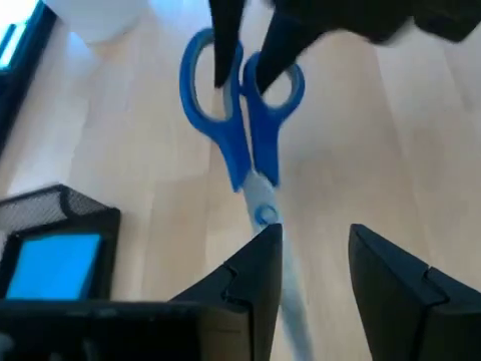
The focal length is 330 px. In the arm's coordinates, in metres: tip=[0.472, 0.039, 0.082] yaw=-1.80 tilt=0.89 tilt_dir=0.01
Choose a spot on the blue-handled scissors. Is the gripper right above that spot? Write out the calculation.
Blue-handled scissors: pixel (246, 130)
Going straight down, the gripper lands at: (349, 291)
Error right in the picture: about -0.042 m
Error up in the picture: about 0.076 m
Picture right, in the arm's axes = (cos(yaw), sin(yaw)) = (cos(-1.80), sin(-1.80)) = (-0.227, -0.974)
Picture up, in the arm's axes = (-sin(yaw), cos(yaw)) = (0.974, -0.227)
Move = error right * picture right + error up * picture up = -0.042 * (-0.227, -0.974) + 0.076 * (0.974, -0.227) = (0.084, 0.024) m
Goal = tip + move = (0.472, 0.039) + (0.084, 0.024) = (0.556, 0.063) m
Length of the move = sqrt(0.084^2 + 0.024^2) = 0.087 m
Lined up (within 0.02 m)? 0.087 >= 0.02, so no
